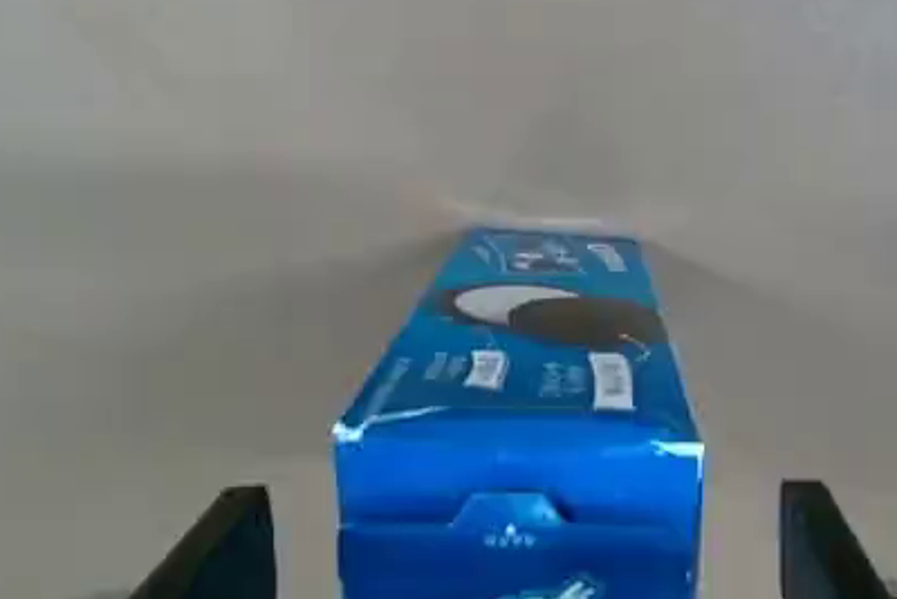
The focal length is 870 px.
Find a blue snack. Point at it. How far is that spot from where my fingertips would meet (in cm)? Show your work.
Where the fingertips would meet: pixel (534, 490), depth ≈ 15.6 cm
Blue snack: pixel (519, 521), depth ≈ 14.2 cm
Forward = object depth - fingertip depth = 14.2 - 15.6 = -1.4 cm
Right of the fingertips ≈ -0.2 cm
Down from the fingertips ≈ 0.0 cm
Total distance = √(forward² + right² + down²) = √((-1.4)² + (-0.2)² + 0.0²) = 1.4 cm
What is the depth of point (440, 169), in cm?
30.9
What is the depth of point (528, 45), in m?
0.305
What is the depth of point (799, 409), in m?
0.319
